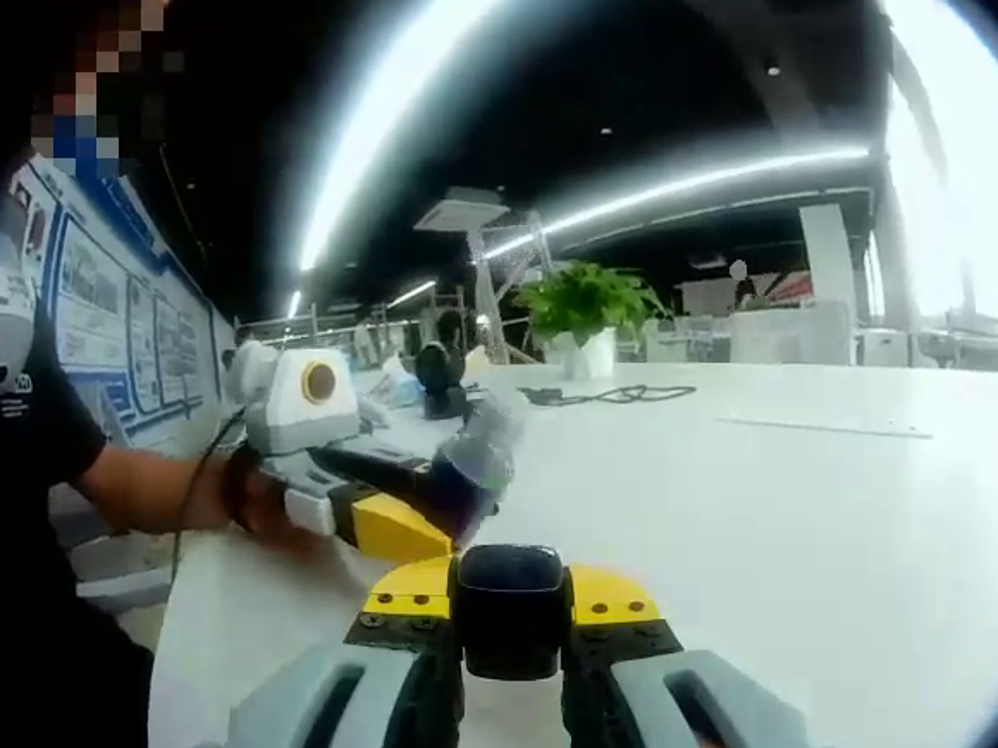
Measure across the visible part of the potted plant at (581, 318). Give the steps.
Actual size ≈ 29.5 cm
Edges: (550, 342), (639, 276)
Size in pixels = √((639 - 550)² + (342 - 276)²) = 111 px
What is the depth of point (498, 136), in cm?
265.9
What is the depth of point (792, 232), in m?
4.132
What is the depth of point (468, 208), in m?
3.836
